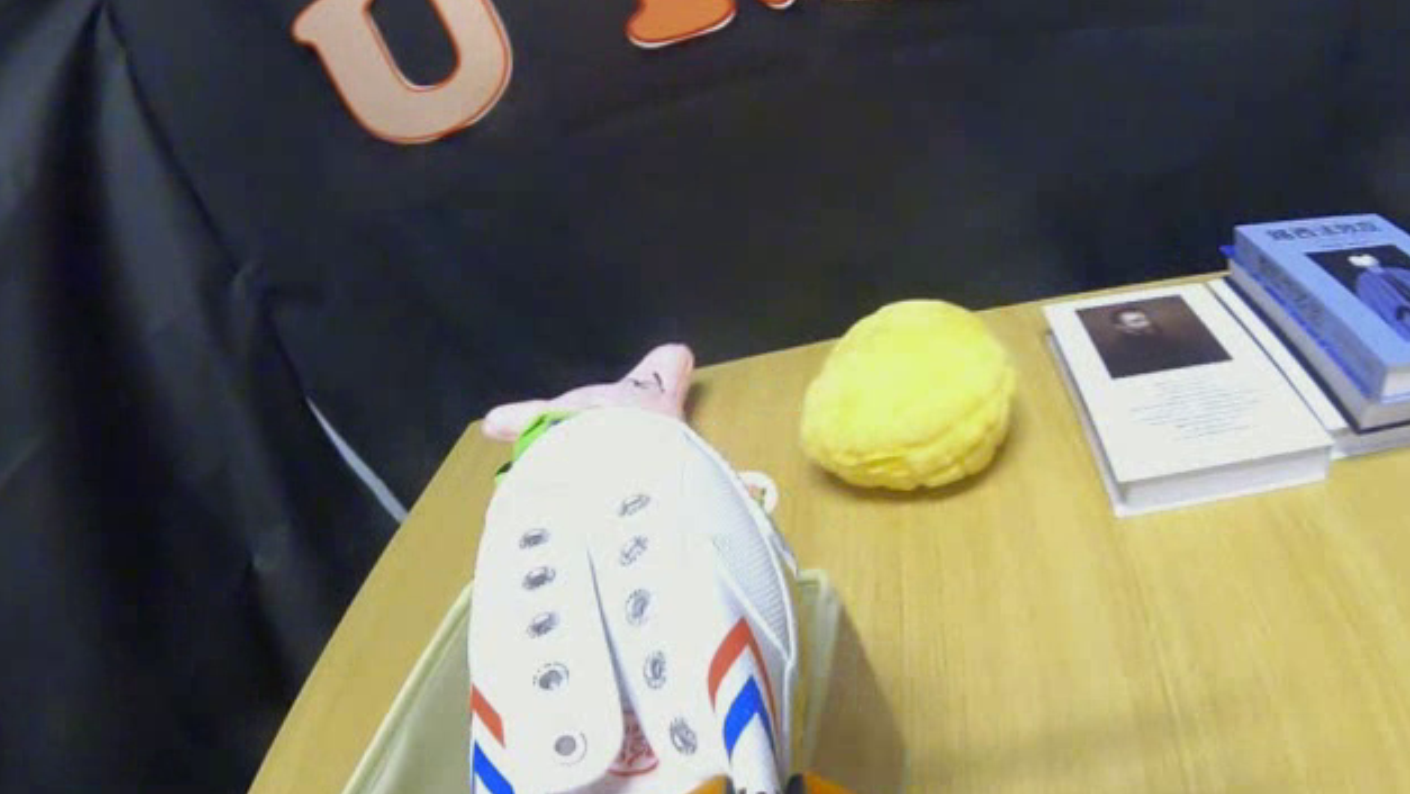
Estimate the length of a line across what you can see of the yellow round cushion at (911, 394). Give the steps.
Physical size: about 13.7 cm
Edge pixels: (817, 377), (1009, 413)
Apparent size = sqrt((1009 - 817)^2 + (413 - 377)^2) = 195 px
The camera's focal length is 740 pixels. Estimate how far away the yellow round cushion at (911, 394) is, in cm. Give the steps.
Distance = focal length * physical size / apparent size = 740 * 13.7 / 195 = 52.0 cm
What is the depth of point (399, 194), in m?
0.777
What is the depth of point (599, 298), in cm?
85.8
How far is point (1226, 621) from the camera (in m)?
0.357
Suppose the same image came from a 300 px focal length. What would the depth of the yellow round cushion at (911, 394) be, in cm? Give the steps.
Distance = focal length * physical size / apparent size = 300 * 13.7 / 195 = 21.1 cm
